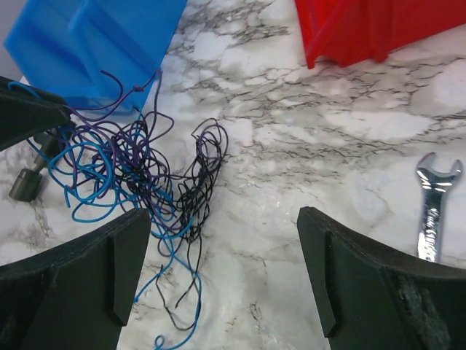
**Question:** Which way along the image's horizontal axis does the red plastic bin at (348, 32) need to go to meet the wrench at (435, 182)? Reply with left or right.
**Answer:** Right

**Question:** Against the wrench at (435, 182), is the red plastic bin at (348, 32) down or up in the picture?
**Answer:** Up

